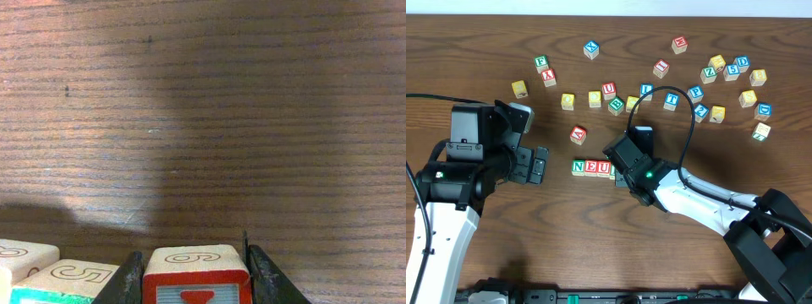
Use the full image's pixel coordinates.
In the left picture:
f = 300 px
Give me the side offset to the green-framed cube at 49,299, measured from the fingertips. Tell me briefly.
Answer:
Measured left/right from the fingertips, the green-framed cube at 49,299 sits 41 millimetres to the left.
